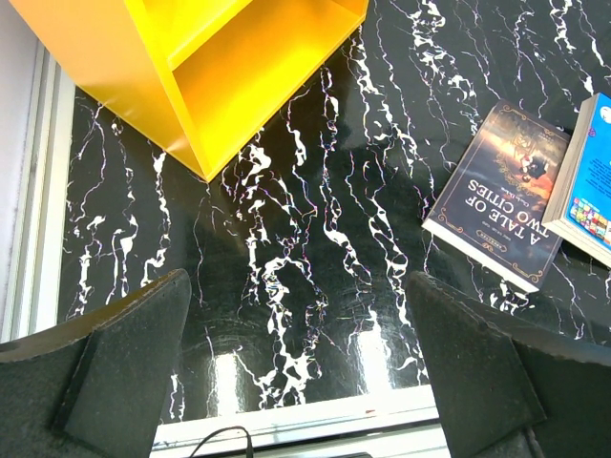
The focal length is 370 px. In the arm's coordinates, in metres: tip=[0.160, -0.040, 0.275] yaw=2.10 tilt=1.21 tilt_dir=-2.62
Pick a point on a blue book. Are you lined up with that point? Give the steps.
Blue book: at (578, 212)
Where the gripper would land if it went straight down: (297, 333)
Gap right in the image ≈ 0.306 m
Gap up in the image ≈ 0.127 m
Image right, in the arm's axes = (cos(yaw), sin(yaw)) = (cos(2.10), sin(2.10)) = (-0.505, 0.863)
Image up, in the arm's axes = (-sin(yaw), cos(yaw)) = (-0.863, -0.505)
Move = gap right × image right + gap up × image up = 0.306 × (-0.505, 0.863) + 0.127 × (-0.863, -0.505) = (-0.264, 0.200) m
Goal = tip + move = (0.160, -0.040) + (-0.264, 0.200) = (-0.104, 0.160) m
Length of the move = √((-0.264)² + 0.200²) = 0.331 m
Lined up (within 0.02 m)? 0.331 ≥ 0.02, so no
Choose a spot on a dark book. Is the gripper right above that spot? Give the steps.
Dark book: at (487, 214)
Where the gripper would land if it went straight down: (297, 333)
Gap right in the image ≈ 0.219 m
Gap up in the image ≈ 0.134 m
Image right, in the arm's axes = (cos(yaw), sin(yaw)) = (cos(2.10), sin(2.10)) = (-0.505, 0.863)
Image up, in the arm's axes = (-sin(yaw), cos(yaw)) = (-0.863, -0.505)
Move = gap right × image right + gap up × image up = 0.219 × (-0.505, 0.863) + 0.134 × (-0.863, -0.505) = (-0.226, 0.121) m
Goal = tip + move = (0.160, -0.040) + (-0.226, 0.121) = (-0.066, 0.081) m
Length of the move = √((-0.226)² + 0.121²) = 0.256 m
Lined up (within 0.02 m)? 0.256 ≥ 0.02, so no
